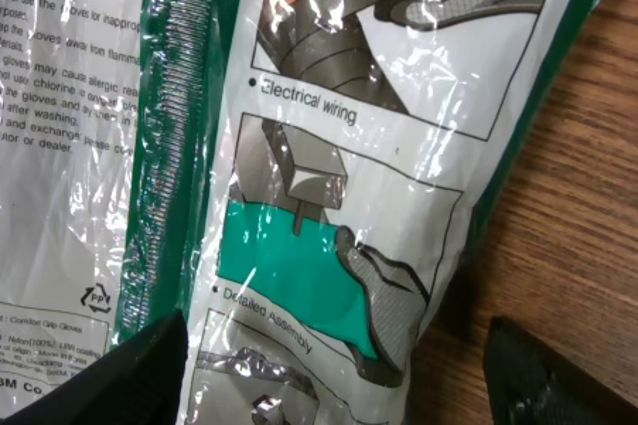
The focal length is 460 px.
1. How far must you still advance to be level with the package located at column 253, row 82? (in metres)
0.011m.
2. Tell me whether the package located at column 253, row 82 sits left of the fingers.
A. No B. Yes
B.
